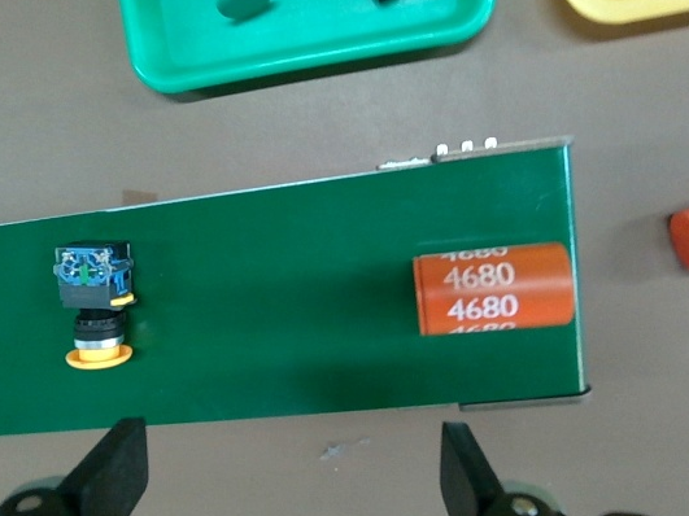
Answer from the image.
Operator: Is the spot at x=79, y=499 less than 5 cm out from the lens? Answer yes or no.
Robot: No.
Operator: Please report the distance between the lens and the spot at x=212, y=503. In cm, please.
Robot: Roughly 42.8 cm.
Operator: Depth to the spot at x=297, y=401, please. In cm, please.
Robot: Roughly 32.5 cm.
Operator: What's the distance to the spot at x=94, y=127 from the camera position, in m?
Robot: Roughly 0.384 m.
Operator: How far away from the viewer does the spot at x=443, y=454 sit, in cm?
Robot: Roughly 14.4 cm.
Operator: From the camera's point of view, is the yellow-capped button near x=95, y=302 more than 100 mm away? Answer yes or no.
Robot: Yes.
